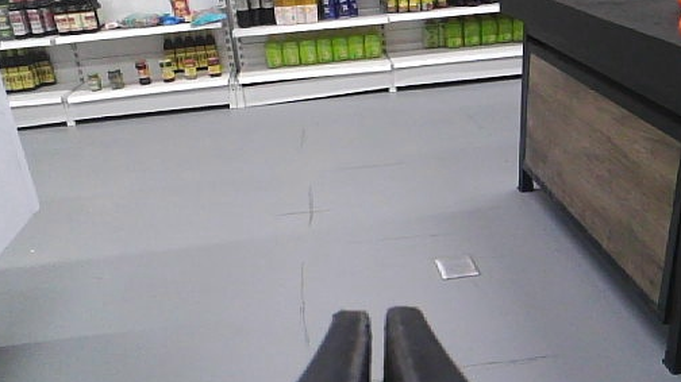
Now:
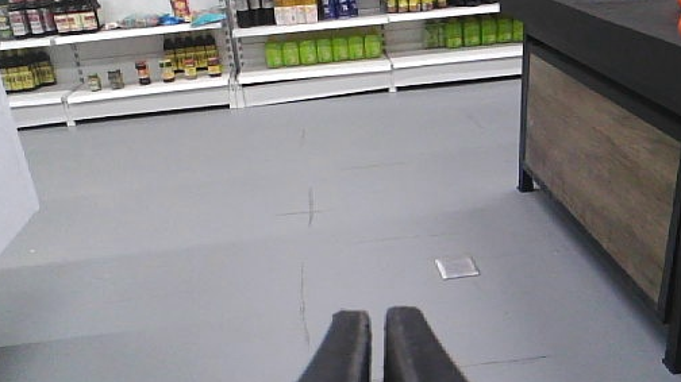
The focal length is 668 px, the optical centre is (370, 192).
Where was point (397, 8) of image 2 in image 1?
[398, 8]
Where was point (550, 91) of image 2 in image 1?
[550, 90]
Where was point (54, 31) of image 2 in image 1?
[54, 31]
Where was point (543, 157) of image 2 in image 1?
[543, 157]
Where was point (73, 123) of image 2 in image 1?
[73, 123]
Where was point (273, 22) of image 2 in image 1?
[273, 22]
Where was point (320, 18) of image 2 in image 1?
[320, 18]
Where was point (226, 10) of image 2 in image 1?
[226, 9]
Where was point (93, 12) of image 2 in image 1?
[93, 12]
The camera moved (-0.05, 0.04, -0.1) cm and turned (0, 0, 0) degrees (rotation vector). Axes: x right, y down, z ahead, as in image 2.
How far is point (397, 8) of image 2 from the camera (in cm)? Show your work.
In image 1: (398, 8)
Lens distortion: small
Without the rotation = (398, 8) rotated by (0, 0, 0) degrees = (398, 8)
Disparity in x = 398 − 397 = 1 px, too small to triangulate
Depth ≈ 398.8 cm
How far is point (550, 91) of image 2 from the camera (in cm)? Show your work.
In image 1: (550, 90)
Lens distortion: small
Without the rotation = (550, 90) rotated by (0, 0, 0) degrees = (550, 90)
Disparity in y = 90 − 91 = -1 px, too small to triangulate
Depth ≈ 208.8 cm
